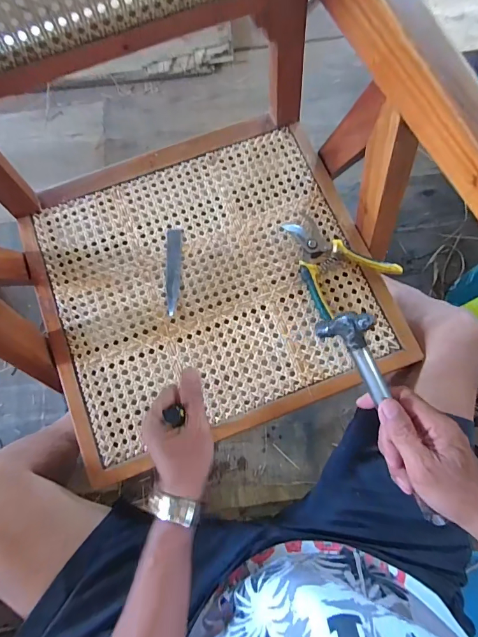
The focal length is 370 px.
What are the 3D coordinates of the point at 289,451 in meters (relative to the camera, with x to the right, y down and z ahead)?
(0.130, 0.340, 0.937)

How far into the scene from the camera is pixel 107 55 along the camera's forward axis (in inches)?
17.59

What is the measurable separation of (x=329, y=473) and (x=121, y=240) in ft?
1.579

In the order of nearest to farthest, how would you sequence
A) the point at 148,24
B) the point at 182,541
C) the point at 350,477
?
the point at 182,541 < the point at 148,24 < the point at 350,477

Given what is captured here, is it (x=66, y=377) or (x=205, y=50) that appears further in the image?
(x=205, y=50)

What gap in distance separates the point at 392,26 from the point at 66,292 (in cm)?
53.0

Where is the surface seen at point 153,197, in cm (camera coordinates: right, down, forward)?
(-14.0, -20.0, 60.4)

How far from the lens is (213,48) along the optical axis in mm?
1199

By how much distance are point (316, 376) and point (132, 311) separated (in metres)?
0.293

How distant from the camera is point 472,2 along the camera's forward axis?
3.420ft

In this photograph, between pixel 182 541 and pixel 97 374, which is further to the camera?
pixel 97 374

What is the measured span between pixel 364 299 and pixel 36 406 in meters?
0.902

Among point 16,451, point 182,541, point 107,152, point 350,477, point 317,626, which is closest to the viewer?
point 317,626

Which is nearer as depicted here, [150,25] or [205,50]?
[150,25]

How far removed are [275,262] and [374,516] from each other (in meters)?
0.380

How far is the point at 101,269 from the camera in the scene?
1.909ft

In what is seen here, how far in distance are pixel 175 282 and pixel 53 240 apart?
214 millimetres

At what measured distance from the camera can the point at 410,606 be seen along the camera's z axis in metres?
0.349

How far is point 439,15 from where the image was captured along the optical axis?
1.035 m

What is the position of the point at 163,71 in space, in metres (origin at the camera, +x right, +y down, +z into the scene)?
(-0.246, -0.805, 1.195)

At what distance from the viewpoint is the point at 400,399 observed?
358mm

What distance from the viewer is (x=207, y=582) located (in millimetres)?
459

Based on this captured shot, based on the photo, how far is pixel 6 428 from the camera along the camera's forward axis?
99.9 cm
